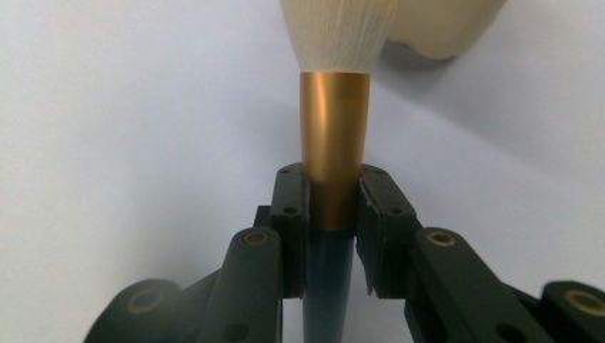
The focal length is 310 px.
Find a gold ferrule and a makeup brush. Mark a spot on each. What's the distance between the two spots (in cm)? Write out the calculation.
Gold ferrule: pixel (334, 92), depth ≈ 7.4 cm
Makeup brush: pixel (337, 27), depth ≈ 7.0 cm
Gap across the image ≈ 1.3 cm
Depth gap = 7.4 − 7.0 = 0.4 cm
Distance = √(gap across the image² + depth gap²) = √(1.3² + 0.4²) = 1.4 cm
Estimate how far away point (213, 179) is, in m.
0.175
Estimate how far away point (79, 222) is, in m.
0.177
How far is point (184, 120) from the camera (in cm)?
18.3
